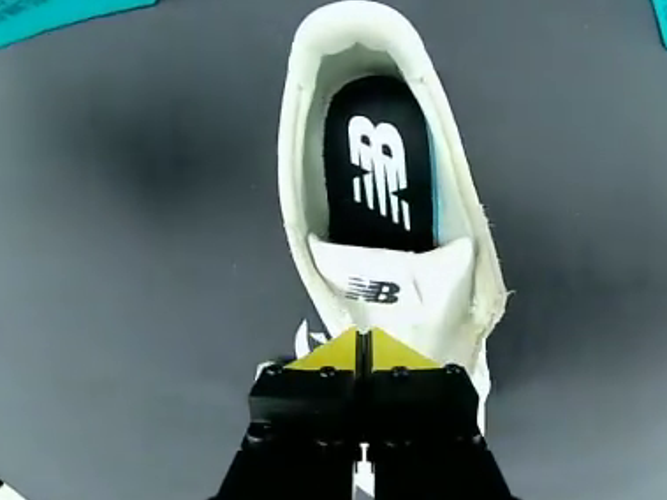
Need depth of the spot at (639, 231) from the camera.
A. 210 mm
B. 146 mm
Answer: A
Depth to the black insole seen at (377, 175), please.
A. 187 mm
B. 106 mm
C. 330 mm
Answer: A
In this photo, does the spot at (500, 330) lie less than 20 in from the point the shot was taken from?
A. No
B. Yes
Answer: B
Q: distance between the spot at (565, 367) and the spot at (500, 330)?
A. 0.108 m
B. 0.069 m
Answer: B
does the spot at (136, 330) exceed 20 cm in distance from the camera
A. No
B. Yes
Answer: B
